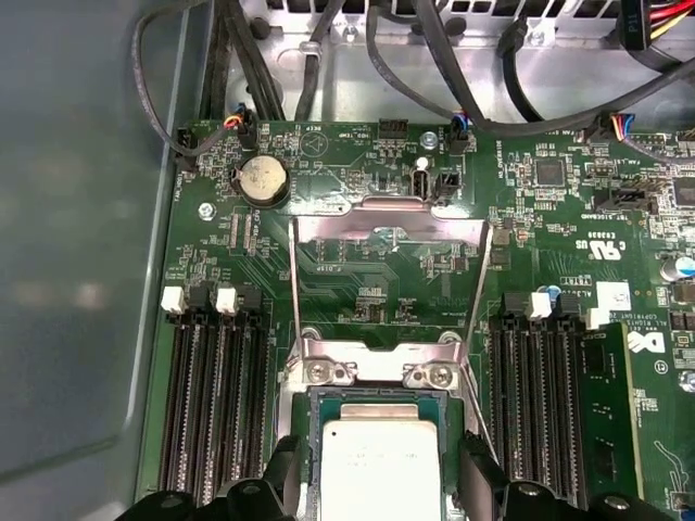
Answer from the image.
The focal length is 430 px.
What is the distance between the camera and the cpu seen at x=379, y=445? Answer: 155mm
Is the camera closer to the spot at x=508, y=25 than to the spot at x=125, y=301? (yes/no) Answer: no
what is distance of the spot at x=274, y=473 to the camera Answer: 113mm
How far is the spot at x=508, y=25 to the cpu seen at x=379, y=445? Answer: 204mm
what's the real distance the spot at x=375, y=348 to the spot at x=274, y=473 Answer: 66mm
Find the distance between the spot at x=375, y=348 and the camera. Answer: 166mm
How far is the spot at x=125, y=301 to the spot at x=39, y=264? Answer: 45mm
